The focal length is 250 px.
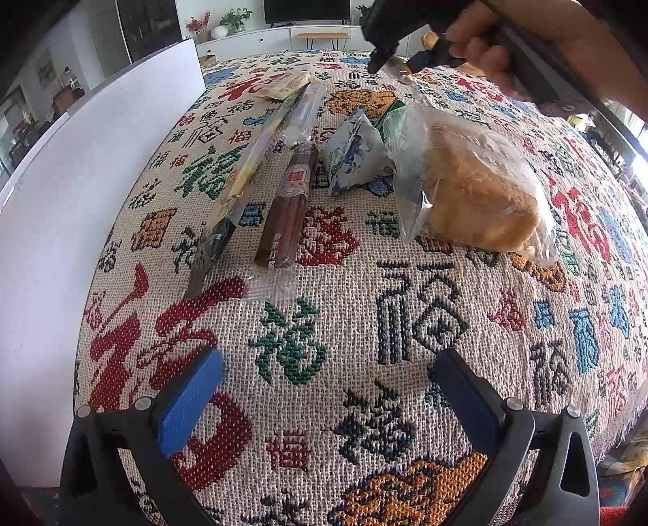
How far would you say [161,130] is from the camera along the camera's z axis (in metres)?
0.19

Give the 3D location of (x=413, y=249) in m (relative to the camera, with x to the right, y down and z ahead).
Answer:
(0.049, -0.016, 0.135)

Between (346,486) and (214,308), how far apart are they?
0.353 ft

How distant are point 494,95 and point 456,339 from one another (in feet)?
1.67

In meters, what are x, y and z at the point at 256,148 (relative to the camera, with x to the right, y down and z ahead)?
(-0.049, -0.090, 0.150)

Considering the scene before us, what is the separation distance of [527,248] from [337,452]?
16.2 centimetres

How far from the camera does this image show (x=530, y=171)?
0.11m

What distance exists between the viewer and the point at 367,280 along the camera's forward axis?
0.13 m

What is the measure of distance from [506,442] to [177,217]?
203 millimetres

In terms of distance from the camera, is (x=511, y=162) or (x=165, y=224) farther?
(x=165, y=224)

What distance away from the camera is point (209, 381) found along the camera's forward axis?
90 millimetres

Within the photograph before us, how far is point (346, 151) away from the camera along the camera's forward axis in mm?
131

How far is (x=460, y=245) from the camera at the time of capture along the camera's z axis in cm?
13.6

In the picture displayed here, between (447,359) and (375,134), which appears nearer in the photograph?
(447,359)

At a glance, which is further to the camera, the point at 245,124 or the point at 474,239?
the point at 245,124

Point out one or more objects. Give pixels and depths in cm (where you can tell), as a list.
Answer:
- yellow biscuit pack (284,85): 21.7 cm
- white board (100,161)

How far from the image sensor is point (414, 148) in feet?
0.38

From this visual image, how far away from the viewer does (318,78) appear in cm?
26.4
